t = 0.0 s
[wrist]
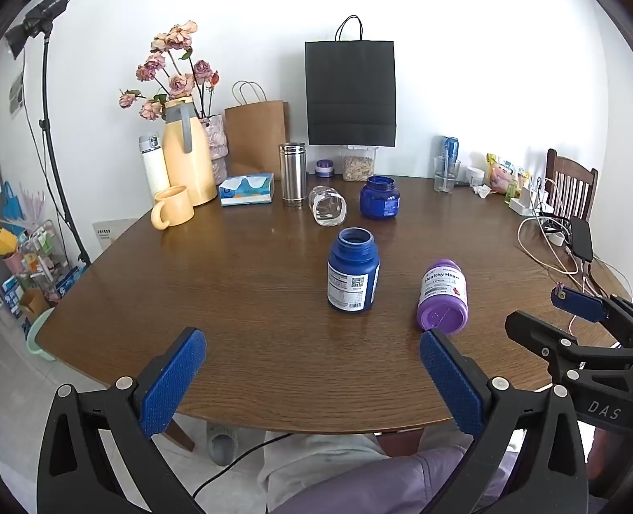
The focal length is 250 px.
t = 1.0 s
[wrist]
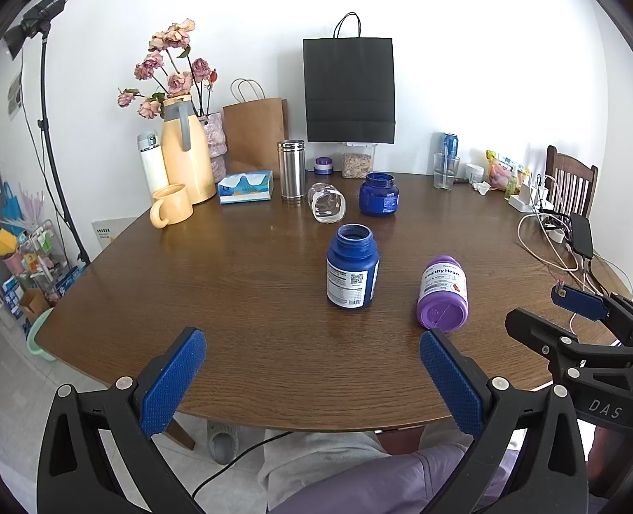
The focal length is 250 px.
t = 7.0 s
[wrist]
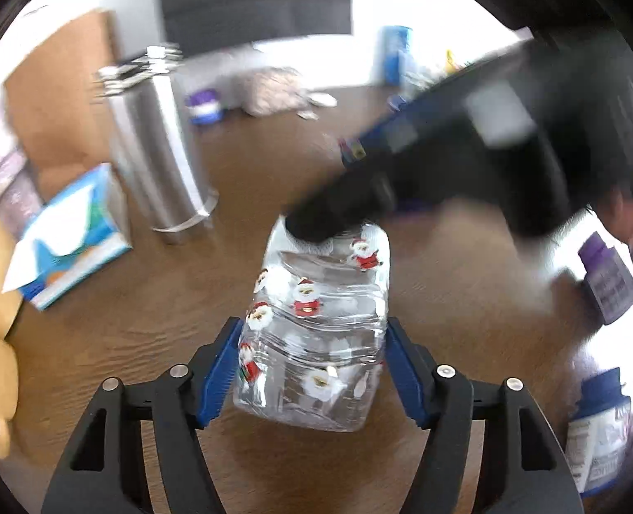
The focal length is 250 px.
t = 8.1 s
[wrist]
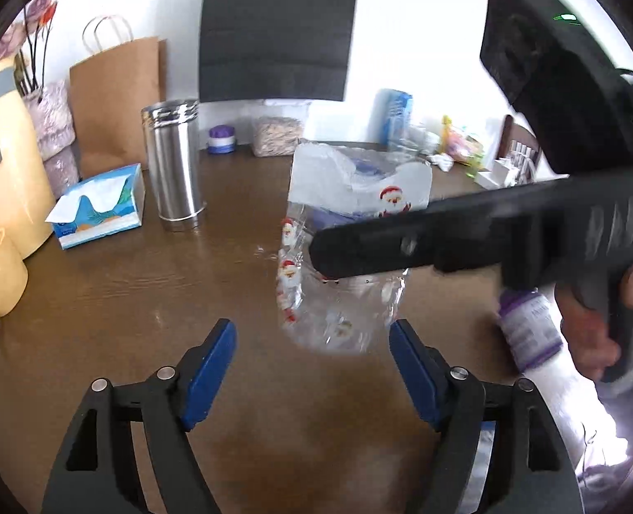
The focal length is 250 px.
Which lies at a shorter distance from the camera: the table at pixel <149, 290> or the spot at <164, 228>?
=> The table at pixel <149, 290> sits closer.
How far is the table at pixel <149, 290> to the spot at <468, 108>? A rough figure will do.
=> Close to 94 cm.
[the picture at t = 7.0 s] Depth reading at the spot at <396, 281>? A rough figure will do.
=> Estimated at 17 cm.
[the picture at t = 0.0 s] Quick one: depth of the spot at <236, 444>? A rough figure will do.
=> I'd estimate 71 cm.
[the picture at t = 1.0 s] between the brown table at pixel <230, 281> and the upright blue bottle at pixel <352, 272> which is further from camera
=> The brown table lies farther out.
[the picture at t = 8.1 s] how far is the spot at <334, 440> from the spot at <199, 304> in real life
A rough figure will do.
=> Somewhere around 16 cm.
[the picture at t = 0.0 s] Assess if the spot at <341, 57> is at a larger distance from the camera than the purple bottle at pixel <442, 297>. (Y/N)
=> Y
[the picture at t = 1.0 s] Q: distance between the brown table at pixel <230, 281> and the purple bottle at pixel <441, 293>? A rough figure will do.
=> I'd say 29 cm.
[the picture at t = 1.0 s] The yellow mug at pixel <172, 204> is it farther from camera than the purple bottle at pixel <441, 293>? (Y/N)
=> Y
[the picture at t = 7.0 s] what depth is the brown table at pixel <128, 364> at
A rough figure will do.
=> Maybe 12 cm.
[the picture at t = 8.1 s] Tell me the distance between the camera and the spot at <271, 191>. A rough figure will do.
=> Somewhere near 36 cm.
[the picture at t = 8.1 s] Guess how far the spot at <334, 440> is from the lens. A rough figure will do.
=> That's 14 cm.
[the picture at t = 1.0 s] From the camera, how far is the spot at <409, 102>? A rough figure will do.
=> I'd estimate 68 cm.
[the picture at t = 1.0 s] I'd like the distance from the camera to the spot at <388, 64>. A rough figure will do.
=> The spot at <388, 64> sits about 52 cm away.
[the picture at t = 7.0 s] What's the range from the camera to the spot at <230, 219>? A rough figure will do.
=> 20 cm or so.
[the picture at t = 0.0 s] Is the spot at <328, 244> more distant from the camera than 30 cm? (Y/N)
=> Y
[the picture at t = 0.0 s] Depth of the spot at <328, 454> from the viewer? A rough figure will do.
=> That's 27 cm.
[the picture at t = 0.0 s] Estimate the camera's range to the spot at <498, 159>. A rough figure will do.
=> Depth: 70 cm.
